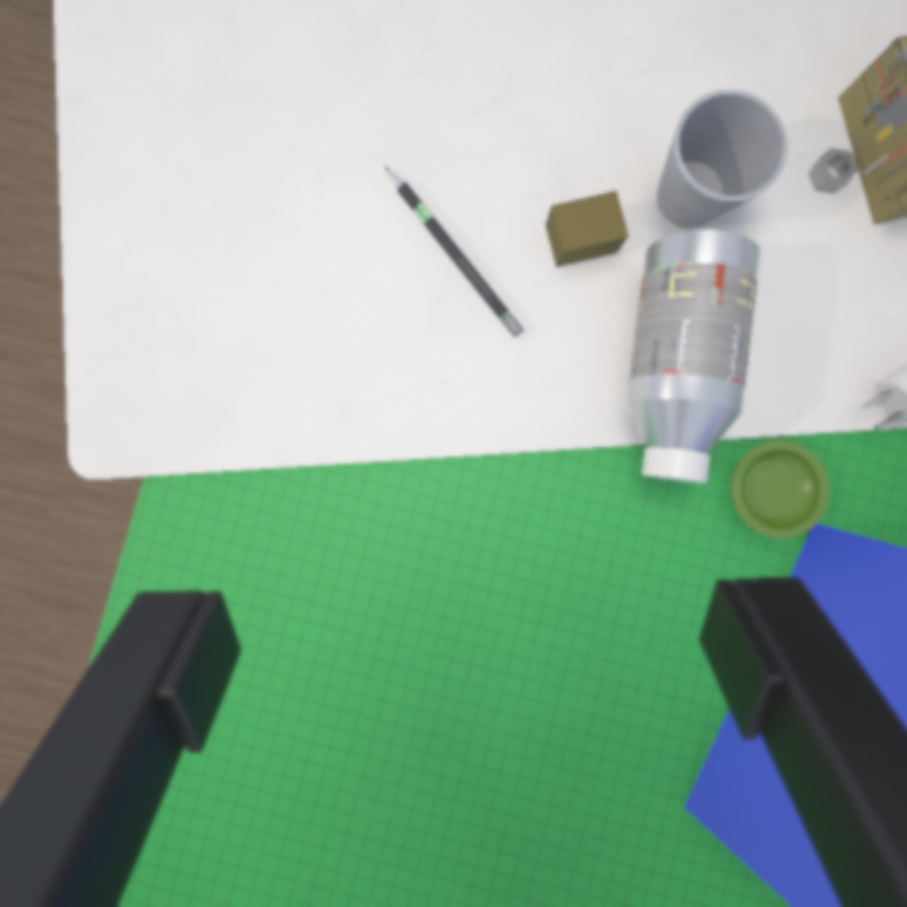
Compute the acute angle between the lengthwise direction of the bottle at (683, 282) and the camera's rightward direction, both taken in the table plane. around 82°
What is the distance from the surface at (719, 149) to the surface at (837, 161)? around 7 centimeters
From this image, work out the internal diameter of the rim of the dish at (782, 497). around 4 centimeters
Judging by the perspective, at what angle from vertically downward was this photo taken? around 3°
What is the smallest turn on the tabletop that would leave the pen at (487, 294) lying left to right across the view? around 52°
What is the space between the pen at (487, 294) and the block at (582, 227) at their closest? around 4 centimeters
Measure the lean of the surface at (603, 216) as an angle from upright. around 90°
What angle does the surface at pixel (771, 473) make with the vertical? around 88°
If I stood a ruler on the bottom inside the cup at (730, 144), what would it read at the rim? around 4 centimeters
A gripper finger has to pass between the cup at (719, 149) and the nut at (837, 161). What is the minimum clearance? around 5 centimeters
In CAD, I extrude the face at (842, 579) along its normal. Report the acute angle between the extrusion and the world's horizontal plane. around 29°
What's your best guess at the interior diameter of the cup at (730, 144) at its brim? around 5 centimeters
